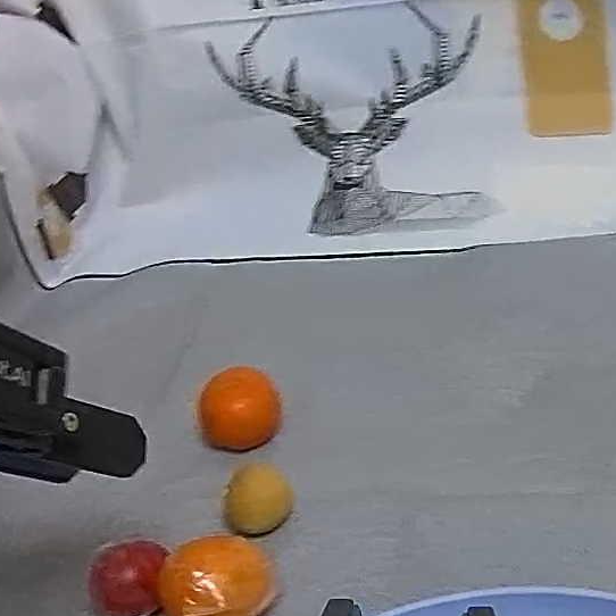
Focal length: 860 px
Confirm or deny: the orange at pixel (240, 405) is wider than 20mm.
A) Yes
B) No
A
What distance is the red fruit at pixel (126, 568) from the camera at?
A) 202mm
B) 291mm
B
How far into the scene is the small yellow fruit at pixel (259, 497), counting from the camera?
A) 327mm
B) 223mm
A
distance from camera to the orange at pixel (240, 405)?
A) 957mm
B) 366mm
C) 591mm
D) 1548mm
B
